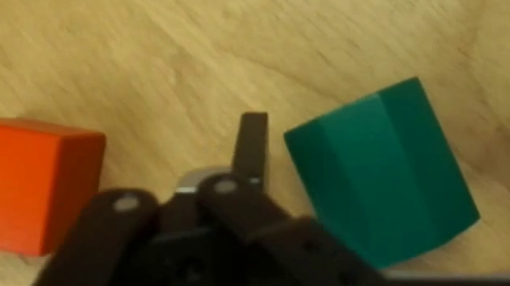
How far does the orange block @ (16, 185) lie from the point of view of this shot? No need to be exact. I'd estimate 6 inches.
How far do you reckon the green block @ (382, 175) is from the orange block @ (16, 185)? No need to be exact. I'd say 4 inches.
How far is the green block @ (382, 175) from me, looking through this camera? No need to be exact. Close to 5 inches.
